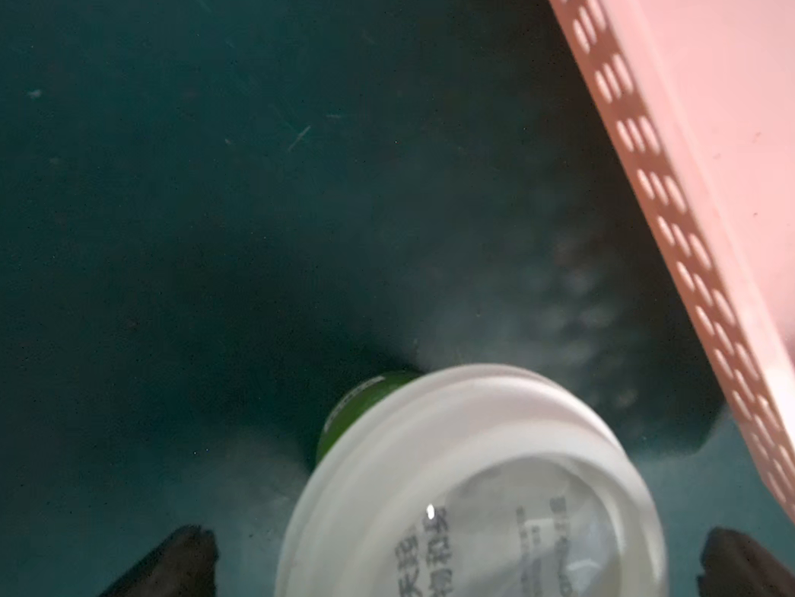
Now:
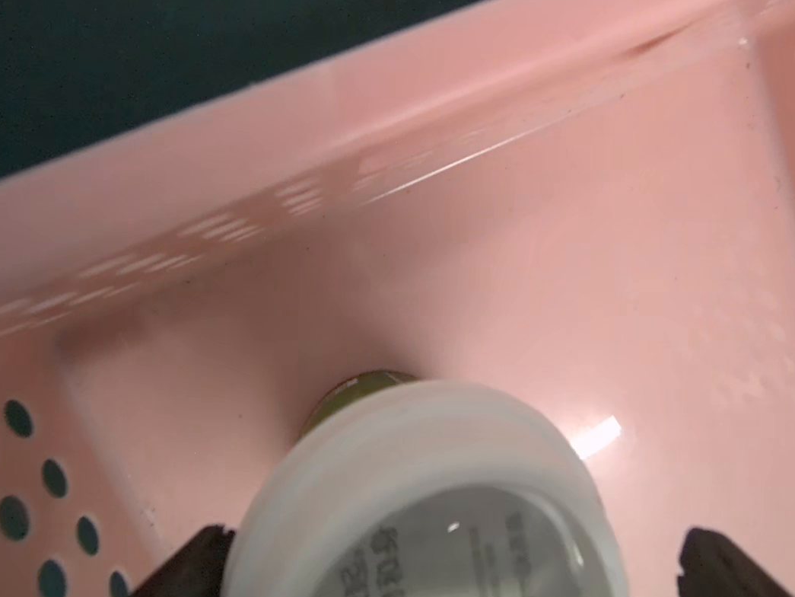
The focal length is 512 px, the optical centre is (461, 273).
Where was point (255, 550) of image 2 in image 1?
moved
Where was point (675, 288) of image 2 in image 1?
out of view
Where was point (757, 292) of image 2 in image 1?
out of view
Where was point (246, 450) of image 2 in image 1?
out of view
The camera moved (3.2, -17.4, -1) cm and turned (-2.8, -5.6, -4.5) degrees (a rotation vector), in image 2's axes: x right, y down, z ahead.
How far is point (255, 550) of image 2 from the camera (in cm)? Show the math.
Same point in image 1: it moved, so can't triangulate
Depth by eye ≈ 7.4 cm
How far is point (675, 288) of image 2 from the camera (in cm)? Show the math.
Same point in image 1: out of view, so can't triangulate
Depth by eye ≈ 17.1 cm
